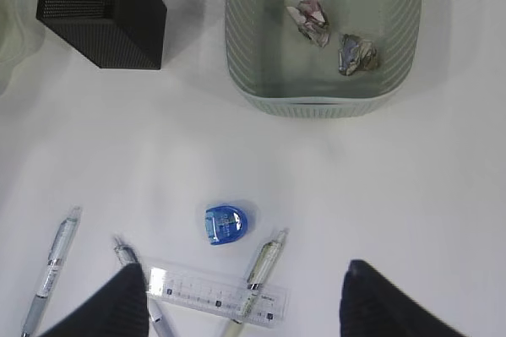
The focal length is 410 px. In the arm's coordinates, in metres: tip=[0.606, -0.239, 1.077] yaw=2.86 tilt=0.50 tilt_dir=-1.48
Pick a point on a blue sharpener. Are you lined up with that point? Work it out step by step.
Blue sharpener: at (225, 224)
Where the gripper would land: (292, 223)
Error right in the picture ≈ -0.062 m
Error up in the picture ≈ 0.000 m
Picture right, in the arm's axes = (cos(yaw), sin(yaw)) = (cos(2.86), sin(2.86)) = (-0.961, 0.278)
Picture up, in the arm's axes = (-sin(yaw), cos(yaw)) = (-0.278, -0.961)
Move = error right · picture right + error up · picture up = -0.062 · (-0.961, 0.278) + 0.000 · (-0.278, -0.961) = (0.060, -0.017) m
Target = tip + move = (0.606, -0.239) + (0.060, -0.017) = (0.666, -0.256) m
Distance to move = √(0.060² + (-0.017)²) = 0.062 m
Lined up (within 0.02 m)? 0.062 ≥ 0.02, so no
